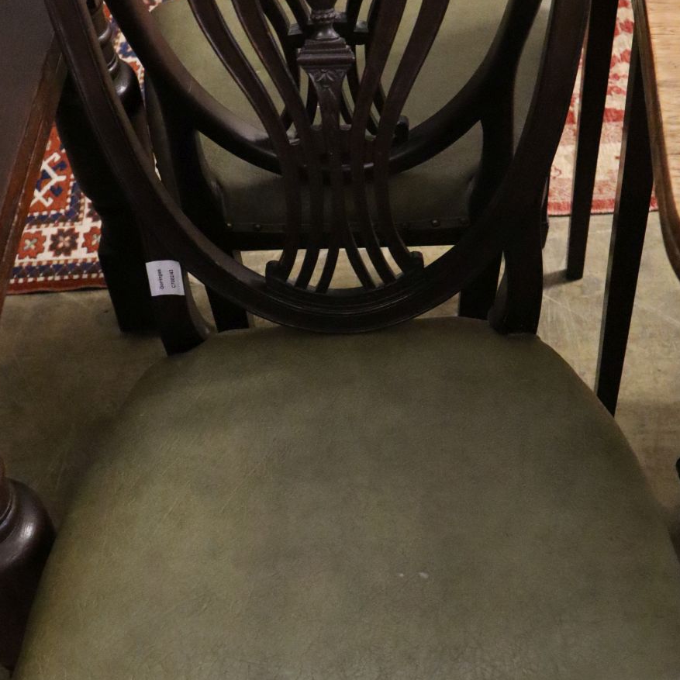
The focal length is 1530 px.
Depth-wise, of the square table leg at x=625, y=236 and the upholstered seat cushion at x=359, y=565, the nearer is the upholstered seat cushion.
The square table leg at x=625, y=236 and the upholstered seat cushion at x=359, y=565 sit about 0.6 m from each other.
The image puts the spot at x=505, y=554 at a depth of 1.3 m.
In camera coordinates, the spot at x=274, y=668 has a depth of 1.3 m.
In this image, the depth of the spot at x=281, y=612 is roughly 1.3 m.
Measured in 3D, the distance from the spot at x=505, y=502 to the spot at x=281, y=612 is 0.2 m.
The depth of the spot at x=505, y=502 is 1.3 m.
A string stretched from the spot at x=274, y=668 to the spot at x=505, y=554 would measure 0.2 m.
